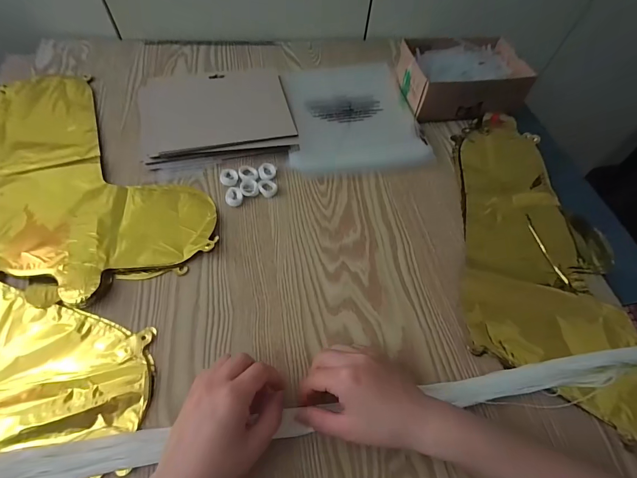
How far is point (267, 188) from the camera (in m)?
0.441
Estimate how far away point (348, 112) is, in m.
0.523
